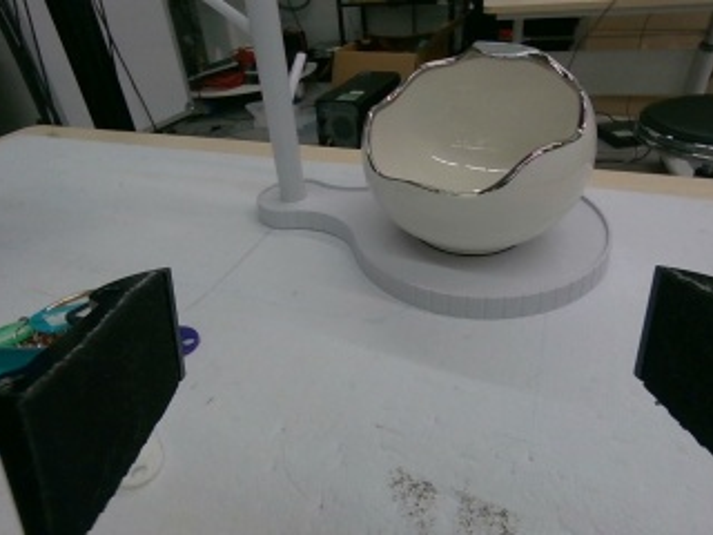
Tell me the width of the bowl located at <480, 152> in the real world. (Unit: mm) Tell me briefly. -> About 122 millimeters across.
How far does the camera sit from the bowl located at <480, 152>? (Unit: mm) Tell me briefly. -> Somewhere near 330 millimeters.
